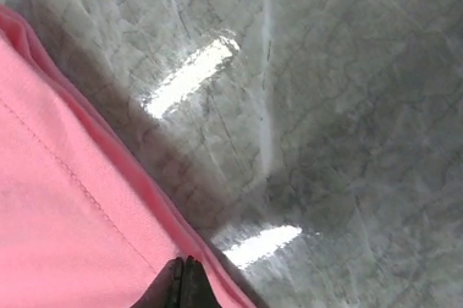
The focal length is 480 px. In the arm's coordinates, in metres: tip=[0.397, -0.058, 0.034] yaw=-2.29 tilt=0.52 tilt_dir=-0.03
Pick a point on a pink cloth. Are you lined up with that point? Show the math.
Pink cloth: pixel (9, 227)
Spot straight below the gripper: (207, 239)
Offset right in the image ≈ -0.083 m
Offset up in the image ≈ -0.009 m (as if seen from straight overhead; perspective puts the point's pixel above the landing spot)
Image right, in the arm's axes = (cos(yaw), sin(yaw)) = (cos(-2.29), sin(-2.29)) = (-0.659, -0.752)
Image up, in the arm's axes = (-sin(yaw), cos(yaw)) = (0.752, -0.659)
Move = offset right * image right + offset up * image up = -0.083 * (-0.659, -0.752) + (-0.009) * (0.752, -0.659) = (0.048, 0.068) m
Goal = tip + move = (0.397, -0.058) + (0.048, 0.068) = (0.445, 0.010) m
Length of the move = sqrt(0.048^2 + 0.068^2) = 0.083 m
Lined up (within 0.02 m)? 0.083 >= 0.02, so no
